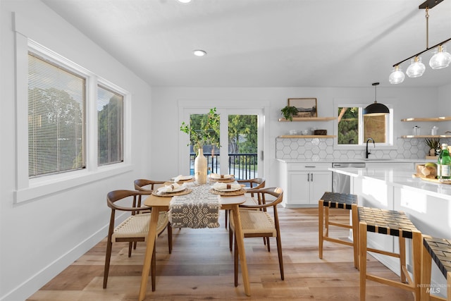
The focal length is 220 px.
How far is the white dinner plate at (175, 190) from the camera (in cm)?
187.0
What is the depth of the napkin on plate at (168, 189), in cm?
183.8
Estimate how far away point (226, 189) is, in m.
1.864
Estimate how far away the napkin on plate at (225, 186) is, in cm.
192.2
